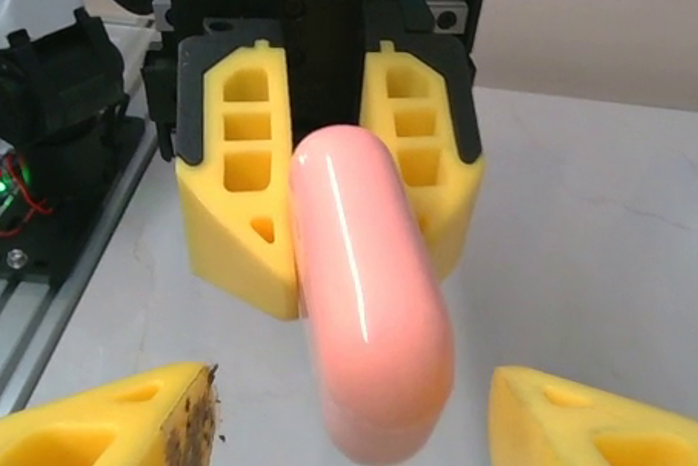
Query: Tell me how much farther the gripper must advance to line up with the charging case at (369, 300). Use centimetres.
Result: 0.6 centimetres
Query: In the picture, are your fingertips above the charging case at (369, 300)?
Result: no
